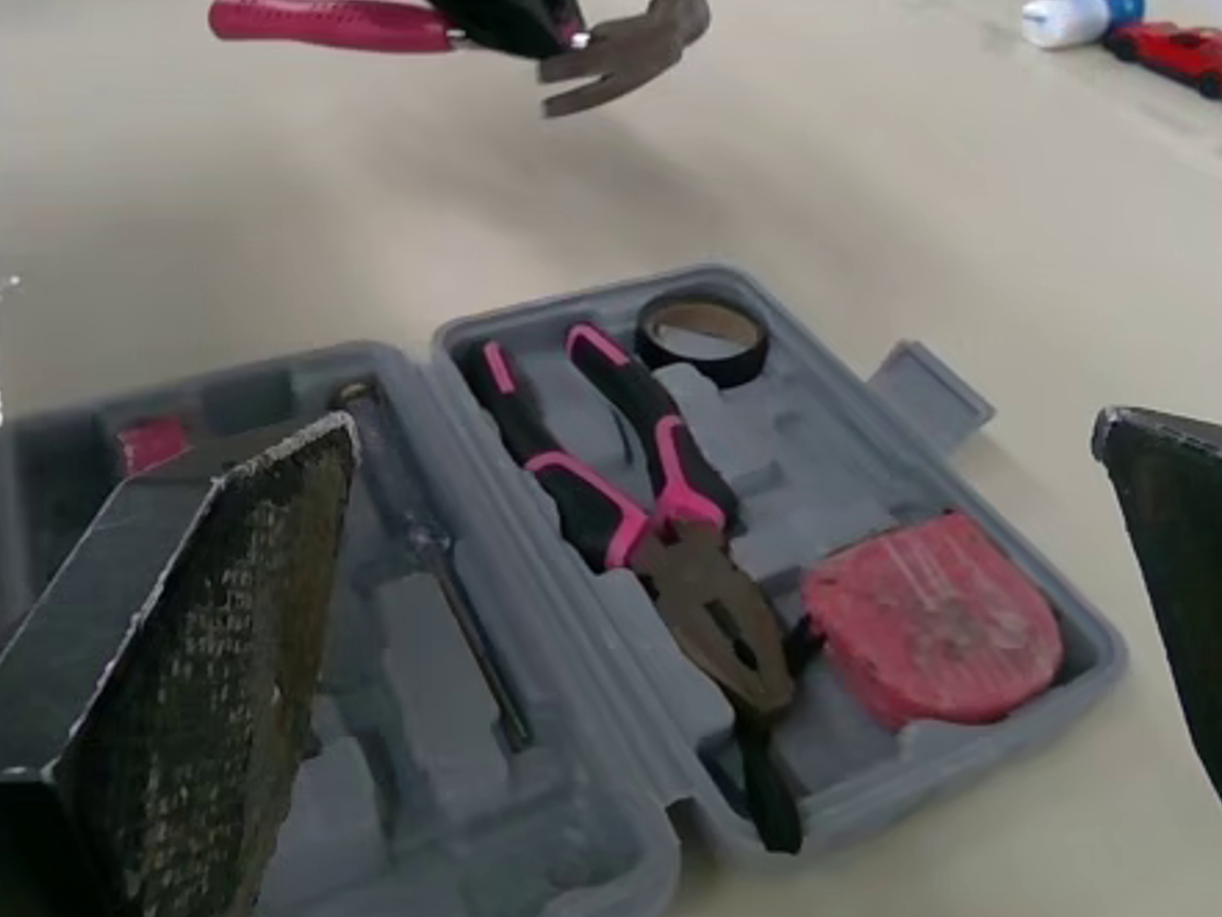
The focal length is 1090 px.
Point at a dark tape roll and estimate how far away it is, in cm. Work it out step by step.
Location: (674, 314)
Opposite edges: (638, 318), (766, 354)
Size in the image = sqrt((766 - 638)**2 + (354 - 318)**2) = 133 px
True size ~ 4.5 cm
Depth = focal length * true size / size in the image = 1090 * 4.5 / 133 = 36.9 cm
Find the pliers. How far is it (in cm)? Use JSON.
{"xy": [719, 616], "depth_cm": 26.9}
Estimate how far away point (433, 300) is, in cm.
39.6
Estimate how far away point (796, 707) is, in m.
0.256
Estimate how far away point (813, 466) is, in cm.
32.0
